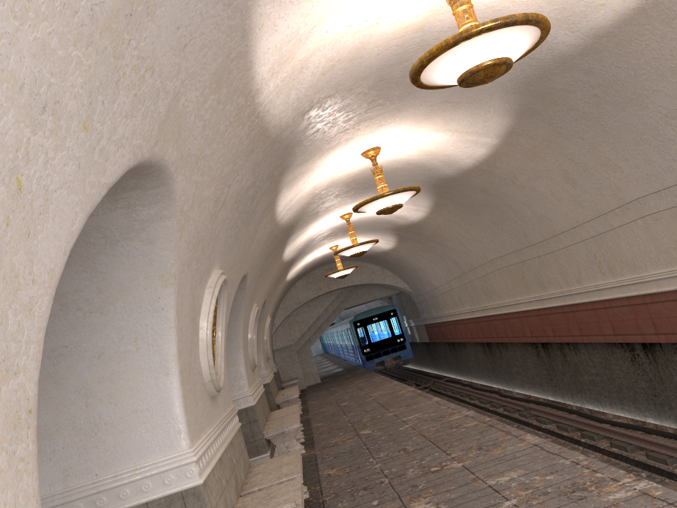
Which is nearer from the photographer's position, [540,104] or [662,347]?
[540,104]

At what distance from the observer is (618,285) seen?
9535 mm

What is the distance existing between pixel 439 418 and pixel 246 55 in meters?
7.39

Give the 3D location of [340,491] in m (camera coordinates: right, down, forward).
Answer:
(0.03, 2.65, 7.49)

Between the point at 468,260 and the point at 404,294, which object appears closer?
the point at 468,260

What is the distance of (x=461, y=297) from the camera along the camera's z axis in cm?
1809

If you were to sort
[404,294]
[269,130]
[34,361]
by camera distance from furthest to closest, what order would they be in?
[404,294] > [269,130] > [34,361]

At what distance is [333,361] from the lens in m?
40.0

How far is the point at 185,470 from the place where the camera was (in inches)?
188

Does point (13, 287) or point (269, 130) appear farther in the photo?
point (269, 130)

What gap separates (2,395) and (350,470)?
6.99 metres

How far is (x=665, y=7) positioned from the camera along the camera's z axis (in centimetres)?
531

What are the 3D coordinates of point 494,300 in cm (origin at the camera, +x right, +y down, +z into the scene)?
(360, 107, 1546)

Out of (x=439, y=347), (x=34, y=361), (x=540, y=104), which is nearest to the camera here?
(x=34, y=361)

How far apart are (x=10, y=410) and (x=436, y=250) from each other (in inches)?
608

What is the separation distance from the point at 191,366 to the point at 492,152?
587cm

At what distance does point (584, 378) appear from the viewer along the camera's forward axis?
1203 centimetres

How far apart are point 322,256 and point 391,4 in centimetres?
1564

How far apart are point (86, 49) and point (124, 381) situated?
310 cm

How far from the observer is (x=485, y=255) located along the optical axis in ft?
47.2

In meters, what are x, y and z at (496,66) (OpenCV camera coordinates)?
(1.06, -1.26, 4.47)

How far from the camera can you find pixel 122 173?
2954 mm

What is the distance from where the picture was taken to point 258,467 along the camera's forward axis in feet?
25.1
